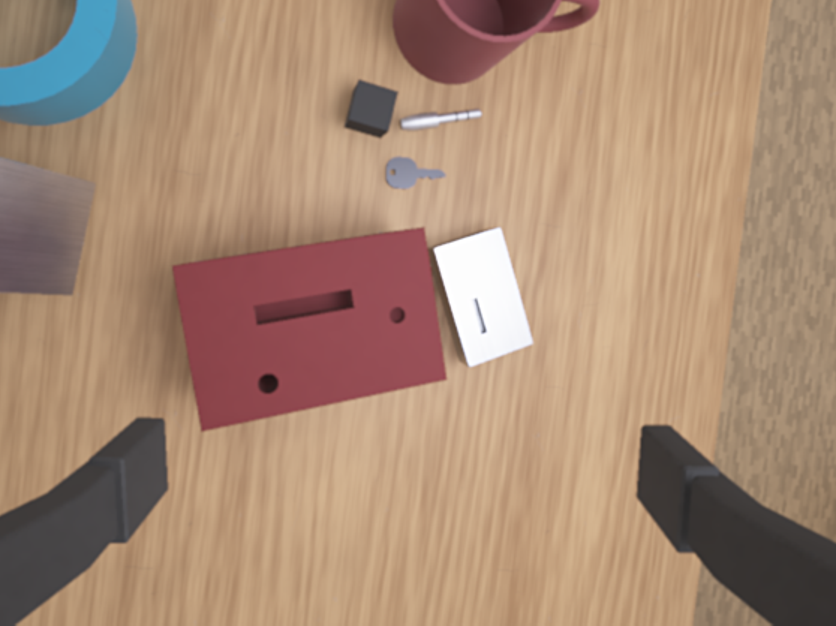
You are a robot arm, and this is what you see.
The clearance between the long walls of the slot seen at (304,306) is 1.0 centimeters.
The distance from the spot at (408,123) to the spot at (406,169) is 2.9 centimeters.
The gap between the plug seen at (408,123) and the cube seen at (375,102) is 0.8 centimeters.
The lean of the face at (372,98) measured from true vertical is 90 degrees.
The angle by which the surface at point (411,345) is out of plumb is 90 degrees.
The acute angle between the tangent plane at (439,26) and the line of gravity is 0 degrees.
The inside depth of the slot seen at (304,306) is 1.8 centimeters.
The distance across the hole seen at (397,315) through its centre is 0.9 centimeters.
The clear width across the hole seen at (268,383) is 1.0 centimeters.
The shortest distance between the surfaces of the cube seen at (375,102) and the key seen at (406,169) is 1.4 centimeters.
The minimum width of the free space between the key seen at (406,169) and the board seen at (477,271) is 4.0 centimeters.
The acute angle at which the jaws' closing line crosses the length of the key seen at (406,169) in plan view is 1 degree.
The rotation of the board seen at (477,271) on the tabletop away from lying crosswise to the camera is 73 degrees.
